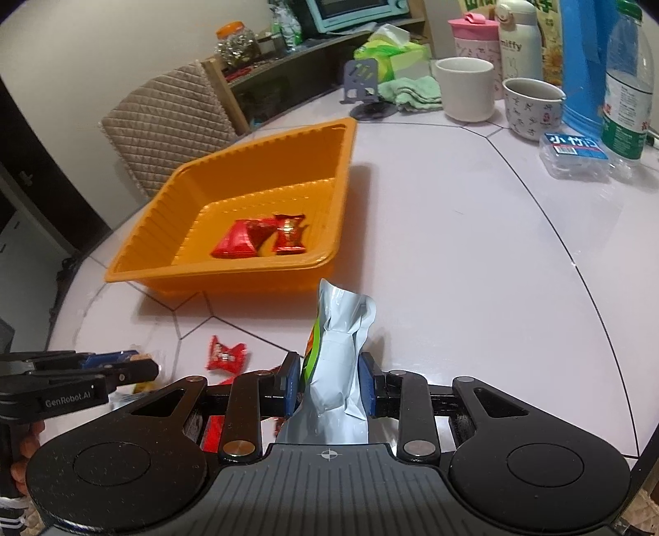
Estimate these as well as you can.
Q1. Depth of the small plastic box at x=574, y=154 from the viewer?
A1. approximately 9.2 in

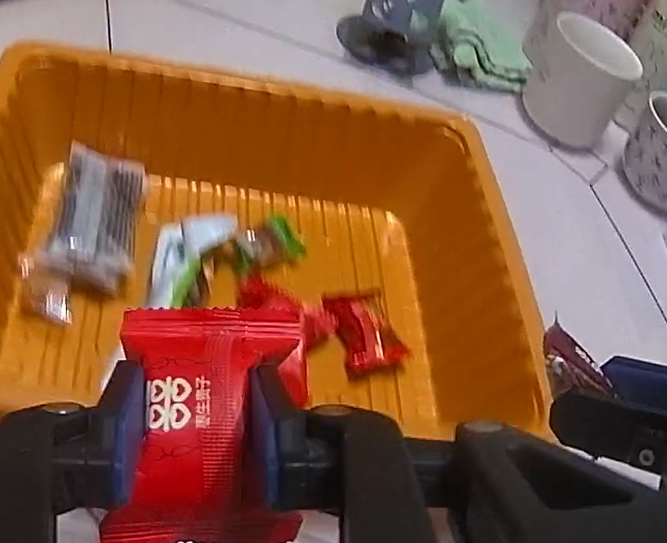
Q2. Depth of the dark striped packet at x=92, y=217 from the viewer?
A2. approximately 12.7 in

